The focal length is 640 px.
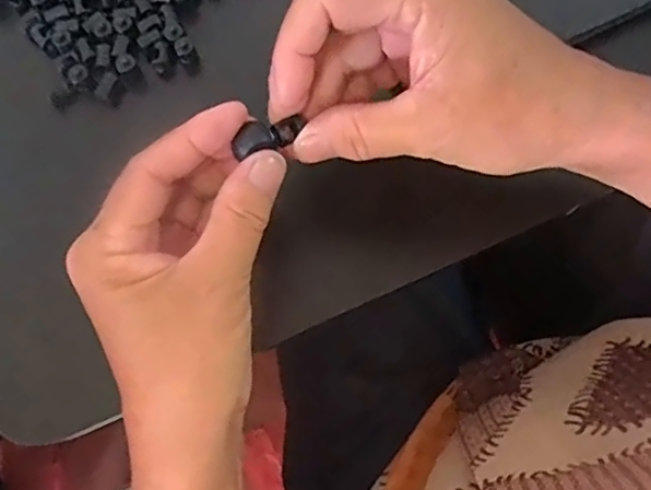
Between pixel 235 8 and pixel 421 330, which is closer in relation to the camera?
pixel 235 8

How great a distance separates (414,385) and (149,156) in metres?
0.287

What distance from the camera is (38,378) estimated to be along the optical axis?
0.316 metres

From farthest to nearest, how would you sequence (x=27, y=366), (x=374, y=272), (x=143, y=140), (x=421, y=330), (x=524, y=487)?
(x=421, y=330), (x=374, y=272), (x=143, y=140), (x=27, y=366), (x=524, y=487)

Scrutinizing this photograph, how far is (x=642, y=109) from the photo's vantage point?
225 millimetres

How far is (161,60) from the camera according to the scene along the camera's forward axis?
0.325 meters

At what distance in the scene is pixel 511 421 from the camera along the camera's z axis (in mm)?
327

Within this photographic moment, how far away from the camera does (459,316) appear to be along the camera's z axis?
48.6 cm

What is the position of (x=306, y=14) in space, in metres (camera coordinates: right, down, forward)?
(-0.007, -0.078, 0.217)

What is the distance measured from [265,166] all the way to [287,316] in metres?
0.181

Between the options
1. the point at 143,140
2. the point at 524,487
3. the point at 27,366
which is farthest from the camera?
the point at 143,140

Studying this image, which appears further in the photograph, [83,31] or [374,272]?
[374,272]

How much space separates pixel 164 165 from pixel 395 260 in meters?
0.198

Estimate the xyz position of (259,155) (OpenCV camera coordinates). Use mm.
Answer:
(-25, -34, 244)

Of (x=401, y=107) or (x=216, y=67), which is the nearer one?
(x=401, y=107)

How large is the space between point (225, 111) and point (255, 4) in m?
0.156

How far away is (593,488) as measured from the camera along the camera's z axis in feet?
0.818

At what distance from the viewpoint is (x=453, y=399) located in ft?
1.304

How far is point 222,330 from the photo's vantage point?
0.757 feet

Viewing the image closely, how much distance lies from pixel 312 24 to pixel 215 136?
5.4cm

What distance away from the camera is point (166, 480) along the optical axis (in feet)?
0.736

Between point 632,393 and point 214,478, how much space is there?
20.9 centimetres

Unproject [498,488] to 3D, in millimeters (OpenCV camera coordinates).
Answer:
(74, 104, 271)
